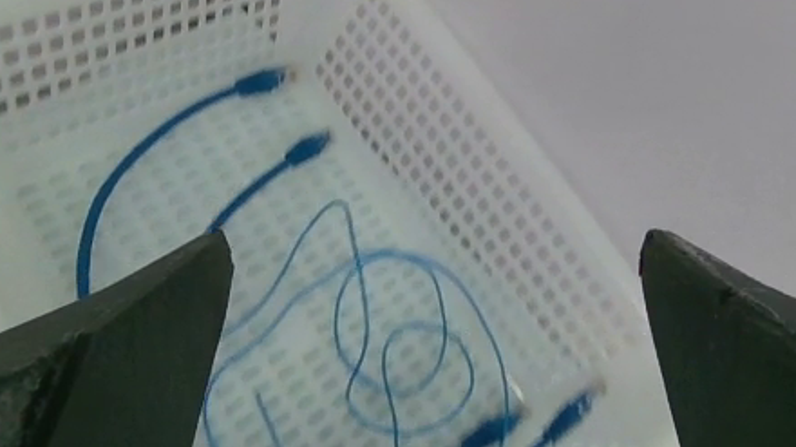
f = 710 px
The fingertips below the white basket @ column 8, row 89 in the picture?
yes
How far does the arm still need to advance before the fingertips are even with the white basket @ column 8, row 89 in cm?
approximately 15.8 cm
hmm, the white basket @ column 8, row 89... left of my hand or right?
left
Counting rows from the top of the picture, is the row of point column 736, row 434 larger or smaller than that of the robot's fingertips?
larger
